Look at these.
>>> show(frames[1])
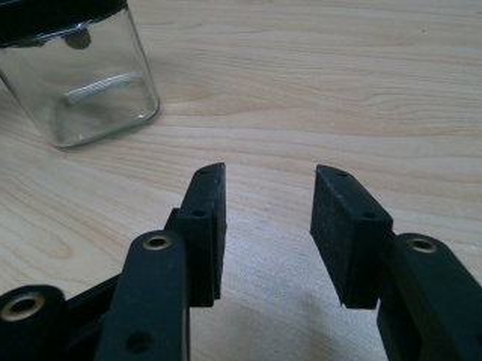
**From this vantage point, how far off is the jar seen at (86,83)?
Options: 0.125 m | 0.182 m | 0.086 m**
0.182 m

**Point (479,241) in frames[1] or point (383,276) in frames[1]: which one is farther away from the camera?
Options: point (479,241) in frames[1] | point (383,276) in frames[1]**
point (479,241) in frames[1]

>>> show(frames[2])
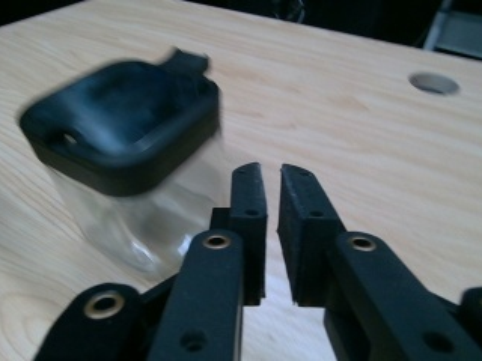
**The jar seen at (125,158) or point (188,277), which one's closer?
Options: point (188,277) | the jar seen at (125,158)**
point (188,277)

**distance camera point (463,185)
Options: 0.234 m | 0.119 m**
0.234 m

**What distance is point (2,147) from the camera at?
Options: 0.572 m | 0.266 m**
0.266 m

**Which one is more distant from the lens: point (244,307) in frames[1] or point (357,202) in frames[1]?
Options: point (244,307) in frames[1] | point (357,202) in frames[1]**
point (244,307) in frames[1]

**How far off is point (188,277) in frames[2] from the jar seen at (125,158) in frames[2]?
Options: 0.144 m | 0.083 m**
0.083 m

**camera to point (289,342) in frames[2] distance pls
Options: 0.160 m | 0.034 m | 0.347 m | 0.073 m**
0.160 m

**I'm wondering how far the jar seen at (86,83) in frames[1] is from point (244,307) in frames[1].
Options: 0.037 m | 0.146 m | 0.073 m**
0.146 m

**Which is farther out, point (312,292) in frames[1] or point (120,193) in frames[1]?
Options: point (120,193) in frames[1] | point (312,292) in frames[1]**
point (120,193) in frames[1]

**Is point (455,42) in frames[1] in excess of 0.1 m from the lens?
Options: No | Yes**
Yes

